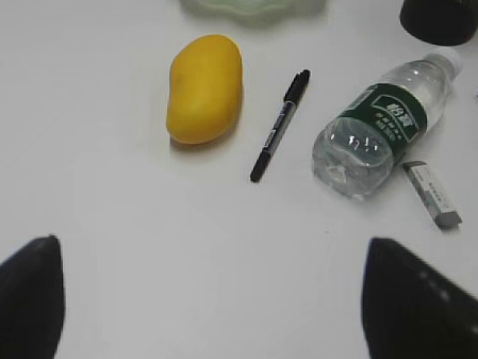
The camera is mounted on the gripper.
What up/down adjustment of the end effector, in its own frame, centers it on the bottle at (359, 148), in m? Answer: Down: 0.076m.
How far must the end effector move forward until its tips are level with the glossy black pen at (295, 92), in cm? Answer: 36.3cm.
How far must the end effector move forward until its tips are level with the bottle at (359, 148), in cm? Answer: 26.1cm.
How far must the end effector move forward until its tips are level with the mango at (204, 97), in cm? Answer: 30.6cm.
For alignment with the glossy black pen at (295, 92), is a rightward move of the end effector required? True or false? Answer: True.
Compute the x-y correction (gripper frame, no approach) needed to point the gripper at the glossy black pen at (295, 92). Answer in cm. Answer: Right: 8.3cm; down: 6.2cm.
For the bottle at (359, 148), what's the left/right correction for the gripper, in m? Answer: Right: 0.115m.
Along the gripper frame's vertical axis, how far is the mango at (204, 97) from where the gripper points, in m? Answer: Down: 0.050m.
